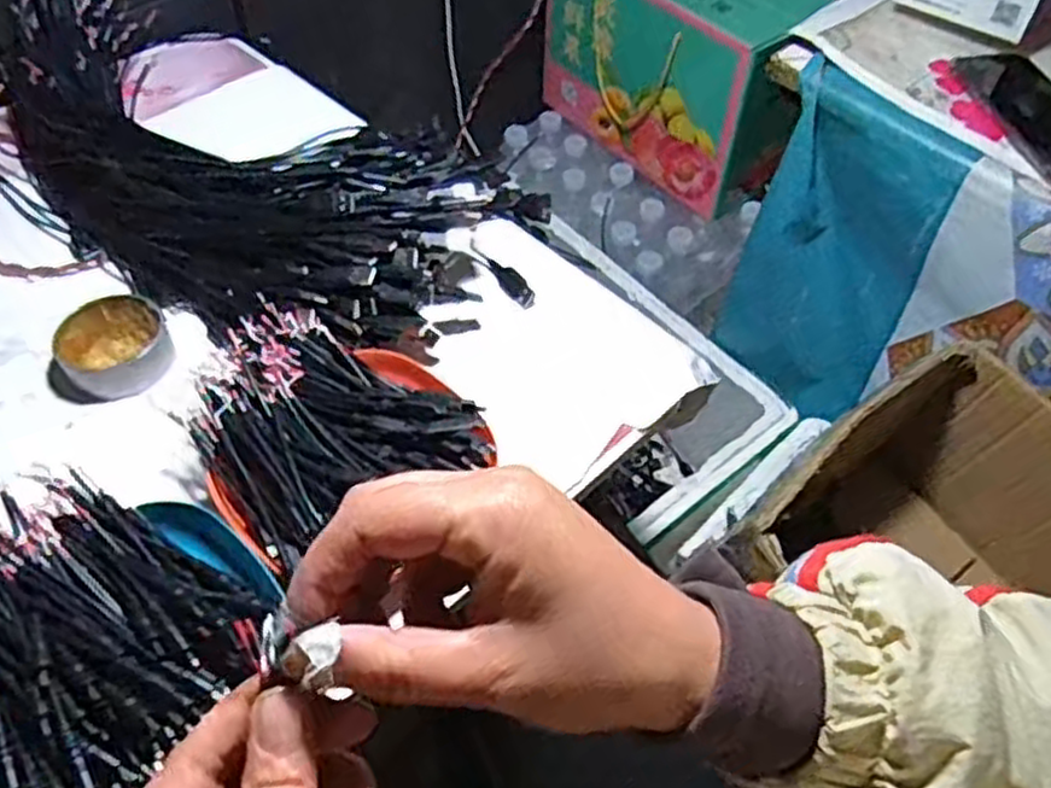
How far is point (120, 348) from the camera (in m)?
0.539
